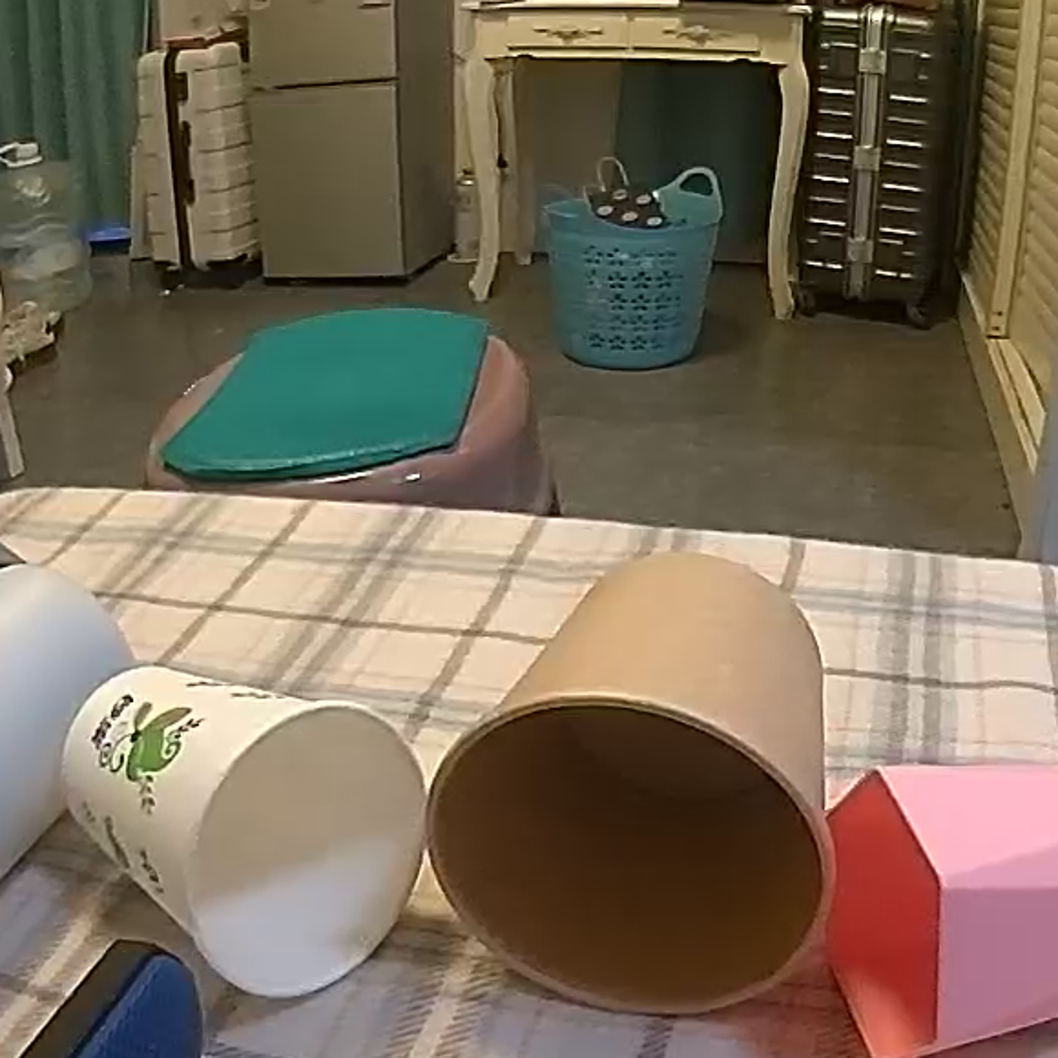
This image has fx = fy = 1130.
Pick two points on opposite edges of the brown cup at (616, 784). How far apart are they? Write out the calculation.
True size: about 8.2 cm
Edge pixels: (431, 784), (825, 784)
Size in pixels = 825 - 431 = 394 px
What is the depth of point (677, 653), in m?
0.239
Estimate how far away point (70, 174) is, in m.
2.503
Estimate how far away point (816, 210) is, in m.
2.333
